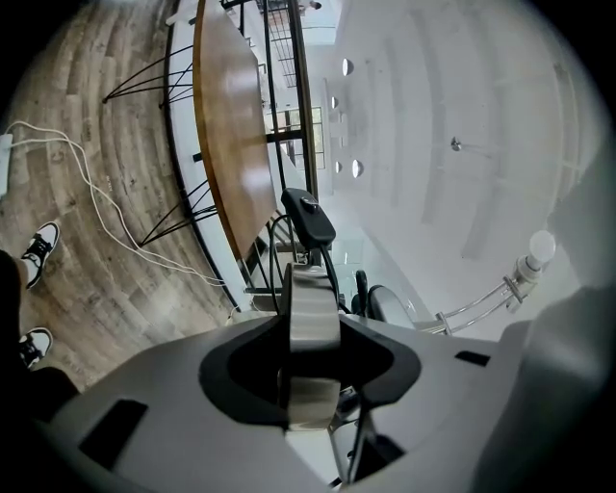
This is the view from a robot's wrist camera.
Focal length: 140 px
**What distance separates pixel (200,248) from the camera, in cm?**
Approx. 106 centimeters.

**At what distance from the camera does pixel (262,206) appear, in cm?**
Approx. 66 centimeters.

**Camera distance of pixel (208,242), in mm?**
Approx. 1112 millimeters.

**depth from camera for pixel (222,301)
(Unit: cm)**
Approx. 128 centimeters.

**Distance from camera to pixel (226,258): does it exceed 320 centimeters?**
No.

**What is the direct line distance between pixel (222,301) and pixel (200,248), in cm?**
Approx. 58 centimeters.

